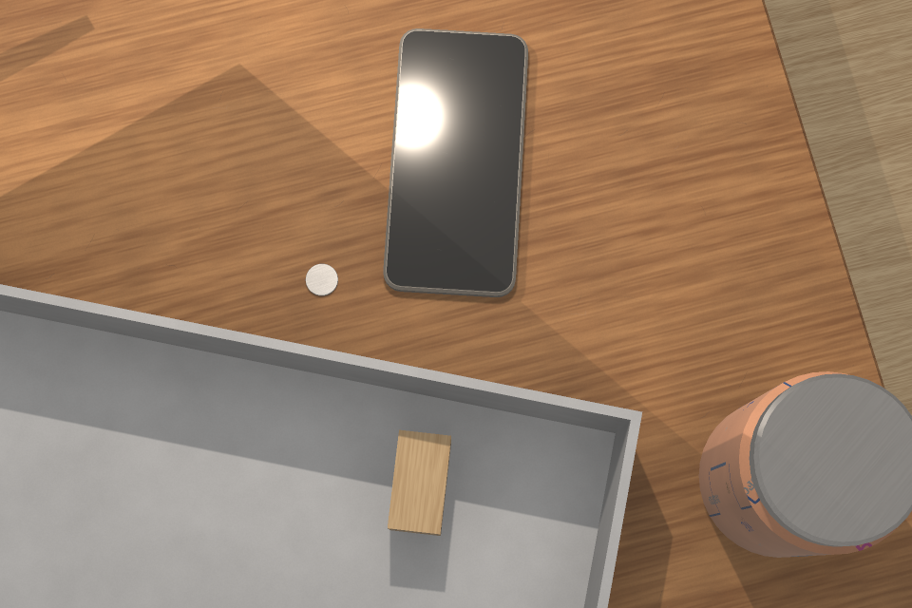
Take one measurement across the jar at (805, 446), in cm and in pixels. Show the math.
True size: about 8.4 cm
Opposite edges: (805, 374), (805, 555)
Size in the image = 555 - 374 = 181 px
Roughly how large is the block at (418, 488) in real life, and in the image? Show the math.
True size: about 5.2 cm
Opposite edges: (414, 532), (425, 433)
Size in the image = sqrt((425 - 414)^2 + (532 - 433)^2) = 100 px
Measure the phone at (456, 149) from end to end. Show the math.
True size: about 15.4 cm
Opposite edges: (448, 293), (464, 31)
Size in the image = sqrt((464 - 448)^2 + (293 - 31)^2) = 262 px
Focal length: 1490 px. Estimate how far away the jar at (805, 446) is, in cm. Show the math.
Depth = focal length * true size / size in the image = 1490 * 8.4 / 181 = 69.1 cm
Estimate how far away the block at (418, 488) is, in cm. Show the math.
Depth = focal length * true size / size in the image = 1490 * 5.2 / 100 = 77.5 cm
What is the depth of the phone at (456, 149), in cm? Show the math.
Depth = focal length * true size / size in the image = 1490 * 15.4 / 262 = 87.6 cm
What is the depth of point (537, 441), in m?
0.82
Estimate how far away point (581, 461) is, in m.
0.82
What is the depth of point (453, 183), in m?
0.84
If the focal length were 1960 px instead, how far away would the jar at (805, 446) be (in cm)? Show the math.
Depth = focal length * true size / size in the image = 1960 * 8.4 / 181 = 91.0 cm
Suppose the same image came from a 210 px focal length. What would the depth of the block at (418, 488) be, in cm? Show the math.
Depth = focal length * true size / size in the image = 210 * 5.2 / 100 = 10.9 cm
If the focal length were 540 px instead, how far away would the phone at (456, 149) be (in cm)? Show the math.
Depth = focal length * true size / size in the image = 540 * 15.4 / 262 = 31.7 cm
